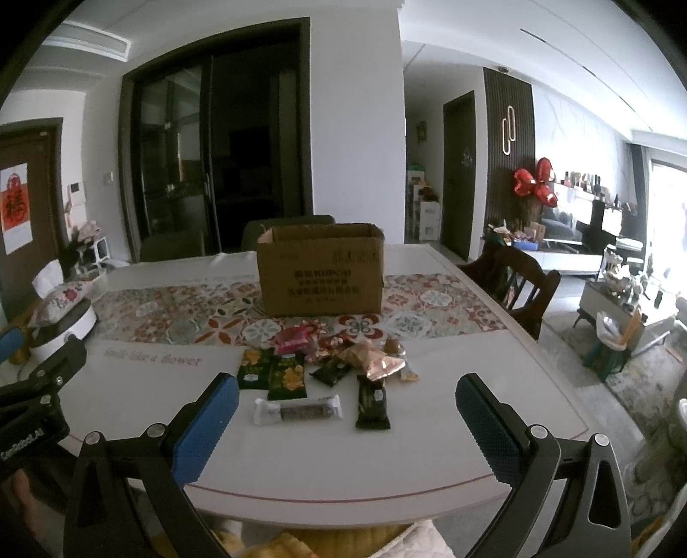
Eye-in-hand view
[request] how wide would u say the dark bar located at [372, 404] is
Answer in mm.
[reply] I'd say 35mm.
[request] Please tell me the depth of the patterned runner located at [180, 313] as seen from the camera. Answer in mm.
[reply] 532mm from the camera.
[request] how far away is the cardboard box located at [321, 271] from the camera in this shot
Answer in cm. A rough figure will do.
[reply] It's roughly 47cm from the lens.
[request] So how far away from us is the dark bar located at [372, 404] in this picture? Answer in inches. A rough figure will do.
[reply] Somewhere near 12in.
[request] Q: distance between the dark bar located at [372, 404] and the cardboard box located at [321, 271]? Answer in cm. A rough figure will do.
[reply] Close to 26cm.
